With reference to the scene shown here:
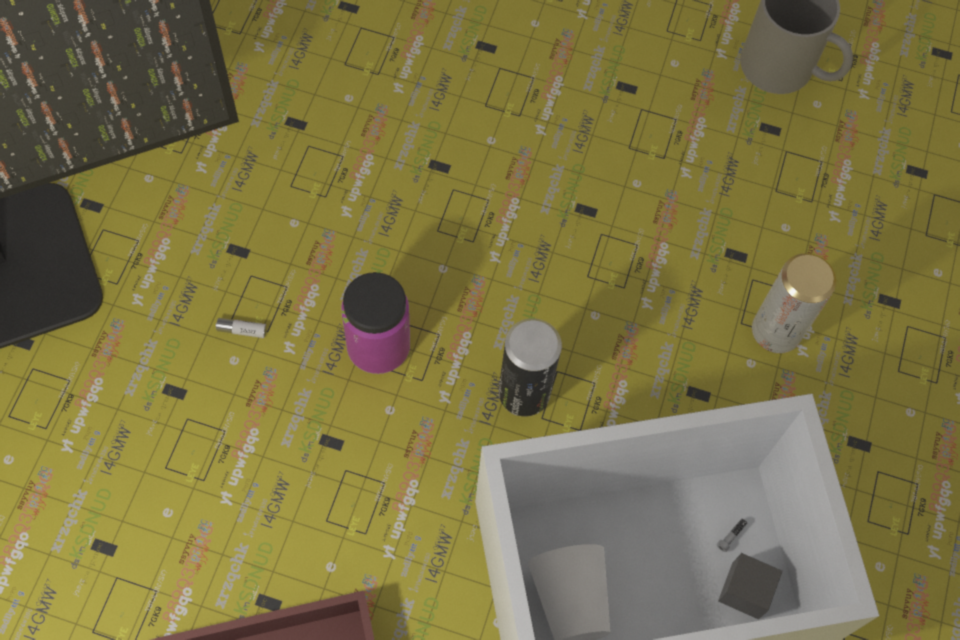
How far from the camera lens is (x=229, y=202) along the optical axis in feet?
4.628

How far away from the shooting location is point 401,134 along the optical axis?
1.454m

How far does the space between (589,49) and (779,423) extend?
54.5 cm

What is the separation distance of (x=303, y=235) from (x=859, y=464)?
0.627m

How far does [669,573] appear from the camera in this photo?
125.9 centimetres

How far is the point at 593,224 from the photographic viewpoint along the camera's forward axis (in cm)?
141.6

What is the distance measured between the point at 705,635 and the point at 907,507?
340 millimetres

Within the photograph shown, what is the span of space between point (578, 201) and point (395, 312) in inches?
11.58

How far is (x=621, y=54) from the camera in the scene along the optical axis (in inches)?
59.40

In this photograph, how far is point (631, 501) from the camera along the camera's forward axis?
1.287m

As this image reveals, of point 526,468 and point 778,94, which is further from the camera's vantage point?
point 778,94

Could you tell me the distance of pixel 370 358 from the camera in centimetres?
129.3

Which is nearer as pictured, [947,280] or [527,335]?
[527,335]

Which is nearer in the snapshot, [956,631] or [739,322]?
[956,631]

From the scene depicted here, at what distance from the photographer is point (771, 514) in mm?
1286

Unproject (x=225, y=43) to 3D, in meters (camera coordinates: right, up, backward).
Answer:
(-0.293, 0.318, -1.495)

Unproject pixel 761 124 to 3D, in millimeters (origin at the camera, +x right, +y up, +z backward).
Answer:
(320, 222, -1476)
